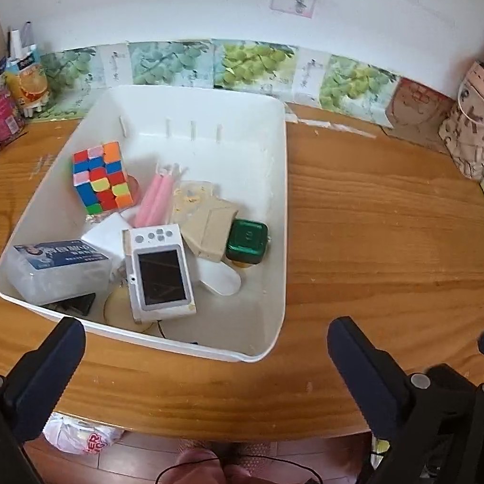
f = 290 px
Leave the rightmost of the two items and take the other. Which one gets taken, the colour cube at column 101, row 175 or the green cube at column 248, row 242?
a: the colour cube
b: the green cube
a

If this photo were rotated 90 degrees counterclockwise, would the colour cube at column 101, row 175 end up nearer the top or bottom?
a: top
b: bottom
b

